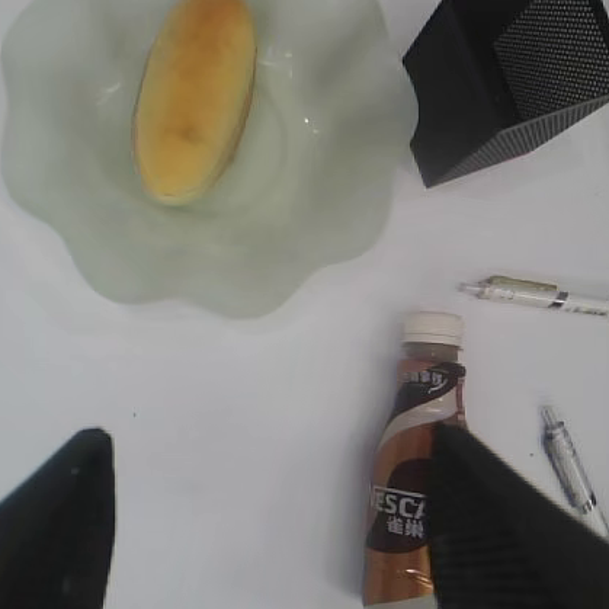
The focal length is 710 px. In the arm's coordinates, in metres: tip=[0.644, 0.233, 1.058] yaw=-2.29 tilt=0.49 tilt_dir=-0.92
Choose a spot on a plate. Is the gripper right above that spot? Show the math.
Plate: pixel (301, 201)
Spot straight below the gripper: (208, 401)
Error right in the picture: about 0.052 m
Error up in the picture: about 0.117 m
Picture right, in the arm's axes = (cos(yaw), sin(yaw)) = (cos(-2.29), sin(-2.29)) = (-0.659, -0.752)
Picture up, in the arm's axes = (-sin(yaw), cos(yaw)) = (0.752, -0.659)
Move = error right * picture right + error up * picture up = 0.052 * (-0.659, -0.752) + 0.117 * (0.752, -0.659) = (0.054, -0.116) m
New position = tip + move = (0.644, 0.233) + (0.054, -0.116) = (0.698, 0.117) m
Length of the move = sqrt(0.054^2 + (-0.116)^2) = 0.128 m
Lined up (within 0.02 m)? 0.128 >= 0.02, so no
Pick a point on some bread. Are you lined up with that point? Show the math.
Bread: pixel (196, 85)
Spot straight below the gripper: (208, 401)
Error right in the picture: about -0.011 m
Error up in the picture: about 0.160 m
Picture right, in the arm's axes = (cos(yaw), sin(yaw)) = (cos(-2.29), sin(-2.29)) = (-0.659, -0.752)
Picture up, in the arm's axes = (-sin(yaw), cos(yaw)) = (0.752, -0.659)
Move = error right * picture right + error up * picture up = -0.011 * (-0.659, -0.752) + 0.160 * (0.752, -0.659) = (0.128, -0.097) m
New position = tip + move = (0.644, 0.233) + (0.128, -0.097) = (0.772, 0.136) m
Length of the move = sqrt(0.128^2 + (-0.097)^2) = 0.161 m
Lined up (within 0.02 m)? 0.161 >= 0.02, so no
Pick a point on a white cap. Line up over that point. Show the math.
White cap: pixel (426, 327)
Spot straight below the gripper: (208, 401)
Error right in the picture: about 0.115 m
Error up in the picture: about 0.042 m
Picture right, in the arm's axes = (cos(yaw), sin(yaw)) = (cos(-2.29), sin(-2.29)) = (-0.659, -0.752)
Picture up, in the arm's axes = (-sin(yaw), cos(yaw)) = (0.752, -0.659)
Move = error right * picture right + error up * picture up = 0.115 * (-0.659, -0.752) + 0.042 * (0.752, -0.659) = (-0.044, -0.114) m
New position = tip + move = (0.644, 0.233) + (-0.044, -0.114) = (0.600, 0.119) m
Length of the move = sqrt((-0.044)^2 + (-0.114)^2) = 0.122 m
Already lined up (within 0.02 m)? 0.122 >= 0.02, so no
